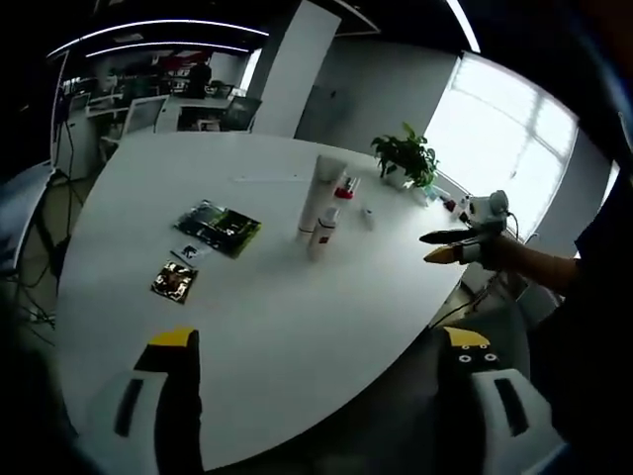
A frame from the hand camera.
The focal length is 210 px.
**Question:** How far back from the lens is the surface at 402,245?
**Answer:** Looks like 23in.

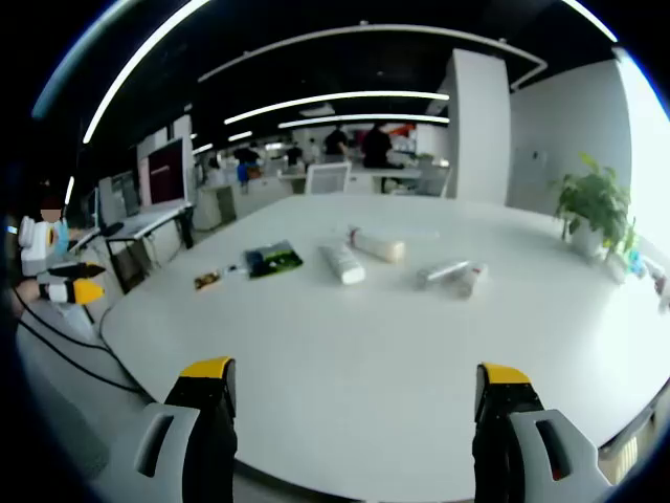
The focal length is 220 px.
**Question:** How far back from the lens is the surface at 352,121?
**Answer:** Looks like 173in.

